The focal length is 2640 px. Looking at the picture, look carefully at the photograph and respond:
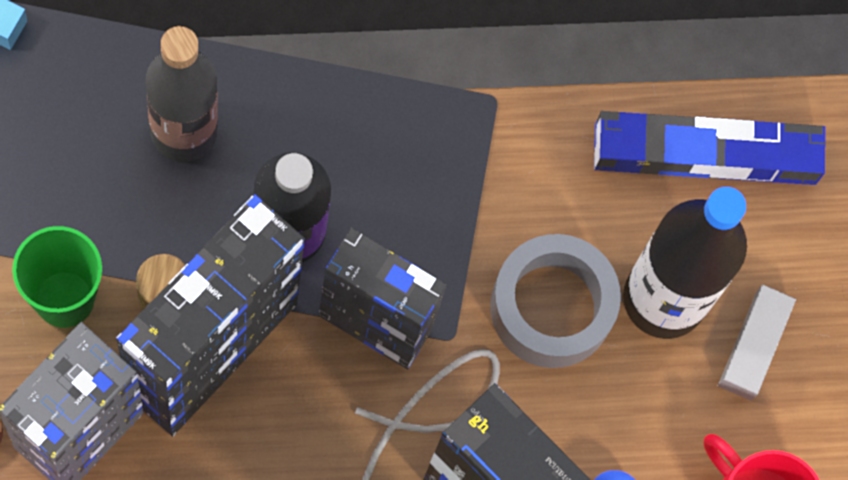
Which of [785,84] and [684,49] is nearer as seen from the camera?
[785,84]

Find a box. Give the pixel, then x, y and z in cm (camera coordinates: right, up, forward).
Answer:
[213, 313], at (-16.6, -5.8, 208.0)

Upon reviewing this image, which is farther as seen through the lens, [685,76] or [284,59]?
[685,76]

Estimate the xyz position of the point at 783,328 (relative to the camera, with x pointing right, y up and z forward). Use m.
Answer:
(0.316, -0.078, 2.317)

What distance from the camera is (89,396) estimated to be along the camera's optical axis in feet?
6.927

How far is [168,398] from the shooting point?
83.47 inches

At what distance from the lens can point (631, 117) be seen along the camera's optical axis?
92.43 inches

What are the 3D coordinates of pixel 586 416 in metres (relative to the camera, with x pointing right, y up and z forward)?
(0.143, -0.155, 2.314)

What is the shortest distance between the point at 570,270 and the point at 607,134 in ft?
0.411

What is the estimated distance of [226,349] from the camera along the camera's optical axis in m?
2.180

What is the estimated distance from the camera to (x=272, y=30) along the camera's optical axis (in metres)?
3.167

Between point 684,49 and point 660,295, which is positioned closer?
point 660,295

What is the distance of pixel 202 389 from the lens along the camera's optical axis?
2.227 metres

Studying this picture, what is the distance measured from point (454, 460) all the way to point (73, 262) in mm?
399

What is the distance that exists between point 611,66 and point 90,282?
1079 mm

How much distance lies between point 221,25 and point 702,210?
117.1cm

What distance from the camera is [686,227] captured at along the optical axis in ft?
6.977

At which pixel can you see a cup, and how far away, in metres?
(58, 275), 2.309 metres

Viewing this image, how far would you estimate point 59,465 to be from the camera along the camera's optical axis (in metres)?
2.138
